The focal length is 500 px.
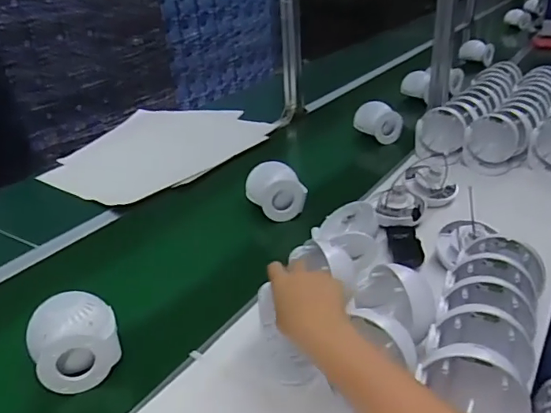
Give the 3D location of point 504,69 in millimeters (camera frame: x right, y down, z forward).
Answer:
(668, -399, 1452)

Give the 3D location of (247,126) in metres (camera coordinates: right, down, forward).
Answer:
(-0.079, -0.226, 1.410)

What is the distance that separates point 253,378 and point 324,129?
3.156ft

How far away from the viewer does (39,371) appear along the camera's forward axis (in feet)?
1.95

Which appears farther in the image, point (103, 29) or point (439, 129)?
point (103, 29)

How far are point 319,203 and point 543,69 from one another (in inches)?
31.42

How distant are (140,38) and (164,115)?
137.0 centimetres

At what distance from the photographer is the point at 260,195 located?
3.175 ft

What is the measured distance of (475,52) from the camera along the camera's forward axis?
6.146 ft

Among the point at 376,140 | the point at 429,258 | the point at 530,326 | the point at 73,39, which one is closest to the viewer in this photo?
the point at 530,326

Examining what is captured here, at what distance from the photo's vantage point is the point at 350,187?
119.0 cm

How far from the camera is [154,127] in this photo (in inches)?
54.99

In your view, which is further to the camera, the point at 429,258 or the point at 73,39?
the point at 73,39

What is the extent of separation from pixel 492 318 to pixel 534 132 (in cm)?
67.5

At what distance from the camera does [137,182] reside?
1258 millimetres

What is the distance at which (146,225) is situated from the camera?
1029mm

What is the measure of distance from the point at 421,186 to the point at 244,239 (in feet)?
1.23

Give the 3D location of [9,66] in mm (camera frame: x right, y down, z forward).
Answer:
(-1117, -589, 2097)

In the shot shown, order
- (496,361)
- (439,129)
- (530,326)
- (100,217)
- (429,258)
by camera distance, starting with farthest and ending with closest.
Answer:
(439,129)
(100,217)
(429,258)
(530,326)
(496,361)

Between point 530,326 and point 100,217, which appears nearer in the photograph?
point 530,326

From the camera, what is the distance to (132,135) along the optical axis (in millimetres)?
1364

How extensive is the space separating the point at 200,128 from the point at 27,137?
1.23m

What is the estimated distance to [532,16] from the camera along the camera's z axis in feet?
8.01
